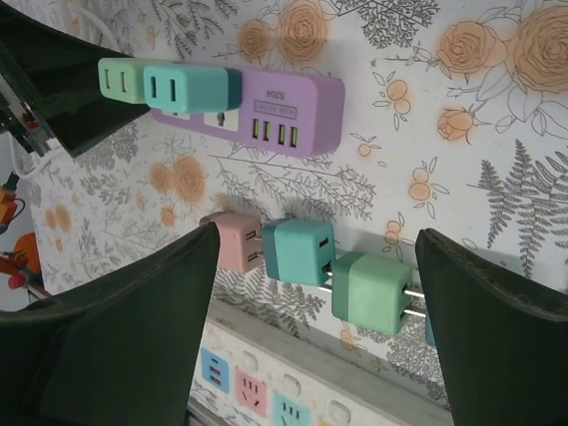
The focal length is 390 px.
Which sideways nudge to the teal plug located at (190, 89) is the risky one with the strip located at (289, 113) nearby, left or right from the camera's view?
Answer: right
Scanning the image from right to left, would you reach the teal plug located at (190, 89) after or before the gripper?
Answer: after
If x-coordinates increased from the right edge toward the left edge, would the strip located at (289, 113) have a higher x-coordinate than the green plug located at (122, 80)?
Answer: no
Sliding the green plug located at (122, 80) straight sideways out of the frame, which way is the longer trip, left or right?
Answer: right
